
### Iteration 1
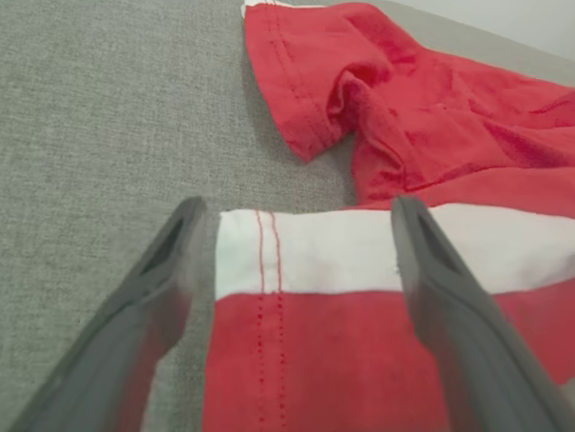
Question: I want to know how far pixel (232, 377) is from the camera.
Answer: Roughly 11.5 cm.

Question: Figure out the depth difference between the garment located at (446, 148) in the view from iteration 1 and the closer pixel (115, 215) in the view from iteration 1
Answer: Roughly 4.1 cm.


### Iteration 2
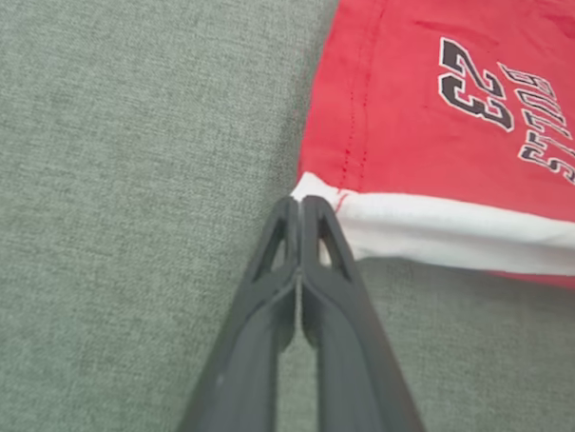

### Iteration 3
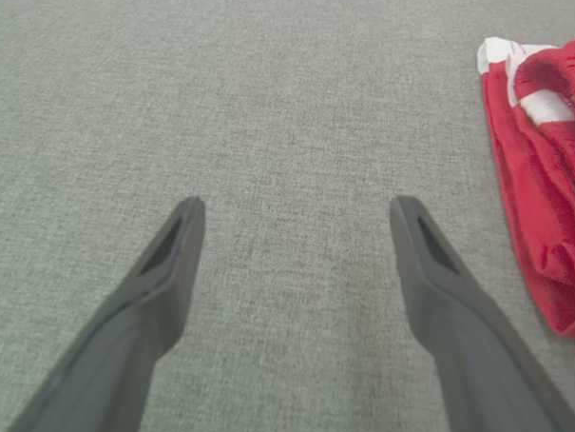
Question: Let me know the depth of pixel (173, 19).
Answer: Roughly 26.3 cm.


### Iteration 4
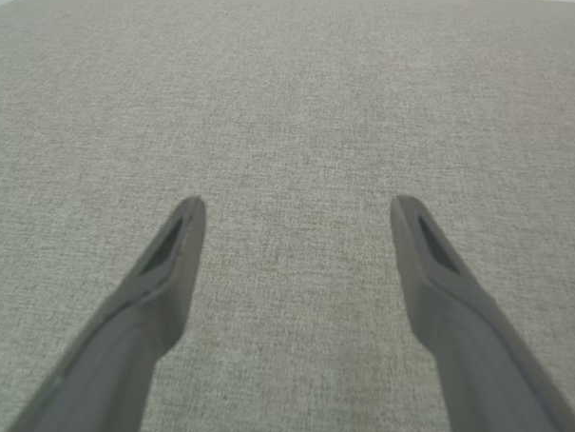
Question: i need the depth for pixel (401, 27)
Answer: Roughly 32.6 cm.

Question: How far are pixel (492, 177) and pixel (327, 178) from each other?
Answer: Roughly 7.6 cm.


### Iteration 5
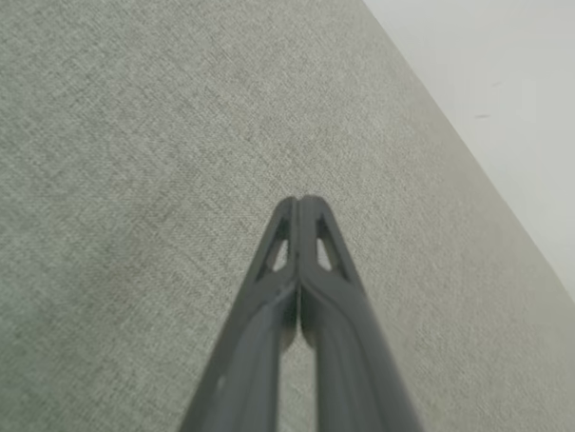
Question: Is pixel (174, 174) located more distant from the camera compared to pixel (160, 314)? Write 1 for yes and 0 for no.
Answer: 1

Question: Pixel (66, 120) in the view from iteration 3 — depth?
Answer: Roughly 20.6 cm.

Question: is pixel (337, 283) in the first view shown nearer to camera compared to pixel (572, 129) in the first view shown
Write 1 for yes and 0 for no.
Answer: 1

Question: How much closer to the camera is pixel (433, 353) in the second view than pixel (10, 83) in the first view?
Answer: 3.8 cm.

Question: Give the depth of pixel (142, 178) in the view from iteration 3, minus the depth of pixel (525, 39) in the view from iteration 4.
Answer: -13.0 cm.

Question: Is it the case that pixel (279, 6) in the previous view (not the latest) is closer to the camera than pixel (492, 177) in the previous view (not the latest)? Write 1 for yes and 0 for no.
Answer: 0

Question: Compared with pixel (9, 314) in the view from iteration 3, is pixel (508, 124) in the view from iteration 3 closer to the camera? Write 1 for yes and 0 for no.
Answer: 0

